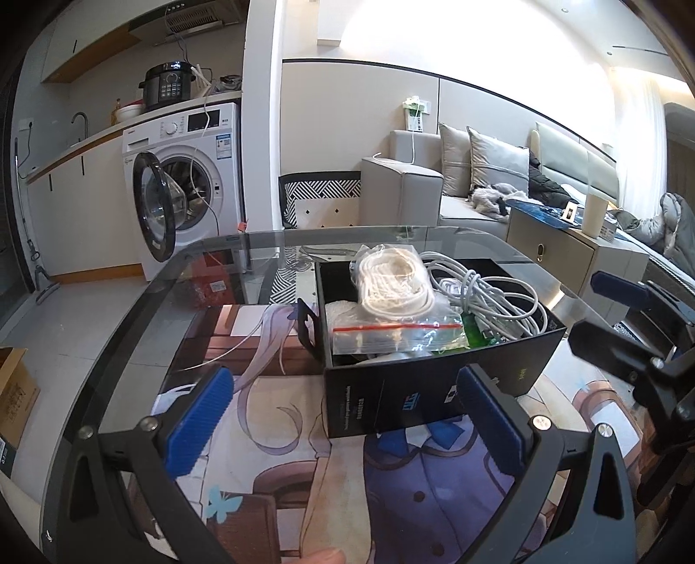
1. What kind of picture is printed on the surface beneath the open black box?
Anime-style character artwork
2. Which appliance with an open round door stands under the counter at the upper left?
A washing machine
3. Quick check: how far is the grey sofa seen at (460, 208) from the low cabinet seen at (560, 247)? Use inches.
24.6 inches
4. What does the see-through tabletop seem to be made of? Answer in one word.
Glass
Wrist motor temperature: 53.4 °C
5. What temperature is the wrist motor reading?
The wrist motor is reading 53.4 °C.
